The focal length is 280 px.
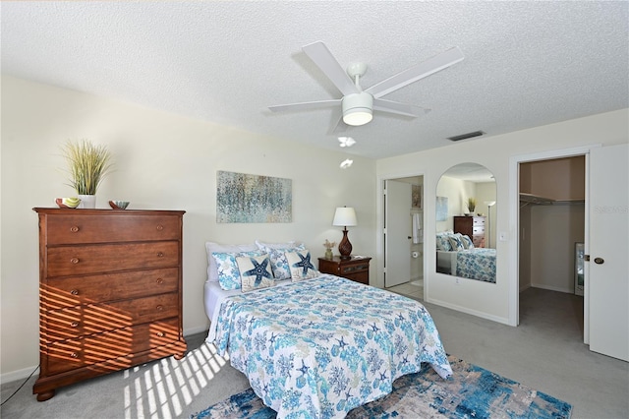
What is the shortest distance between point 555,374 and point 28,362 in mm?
4587

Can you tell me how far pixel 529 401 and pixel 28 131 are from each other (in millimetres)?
4584

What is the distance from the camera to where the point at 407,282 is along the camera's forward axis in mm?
5660

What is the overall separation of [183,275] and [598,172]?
4.61 meters

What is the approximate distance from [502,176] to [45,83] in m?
5.11

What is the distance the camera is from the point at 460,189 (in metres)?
4.31

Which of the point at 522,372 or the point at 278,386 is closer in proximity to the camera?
the point at 278,386

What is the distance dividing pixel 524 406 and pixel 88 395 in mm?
3246

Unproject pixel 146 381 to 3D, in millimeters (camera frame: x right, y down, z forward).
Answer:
(-1397, 1429, 2309)

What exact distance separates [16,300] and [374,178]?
16.3ft

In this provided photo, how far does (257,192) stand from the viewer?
12.3ft

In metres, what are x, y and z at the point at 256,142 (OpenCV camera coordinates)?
(-0.79, -0.91, 3.75)

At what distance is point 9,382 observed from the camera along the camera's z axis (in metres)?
2.27

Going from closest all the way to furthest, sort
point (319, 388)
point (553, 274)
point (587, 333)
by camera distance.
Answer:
1. point (319, 388)
2. point (587, 333)
3. point (553, 274)

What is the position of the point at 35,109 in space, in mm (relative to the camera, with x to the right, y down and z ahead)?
(-2424, -868, 2410)

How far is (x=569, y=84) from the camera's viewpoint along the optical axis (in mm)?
2350

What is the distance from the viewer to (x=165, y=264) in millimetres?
2602

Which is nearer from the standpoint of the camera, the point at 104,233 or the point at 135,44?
the point at 135,44

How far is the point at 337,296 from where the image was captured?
8.57 feet

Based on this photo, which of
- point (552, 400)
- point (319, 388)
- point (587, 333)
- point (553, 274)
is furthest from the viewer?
point (553, 274)

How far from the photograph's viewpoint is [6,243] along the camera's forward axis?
2.29 meters

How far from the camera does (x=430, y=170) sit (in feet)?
14.9

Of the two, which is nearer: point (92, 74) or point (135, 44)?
point (135, 44)
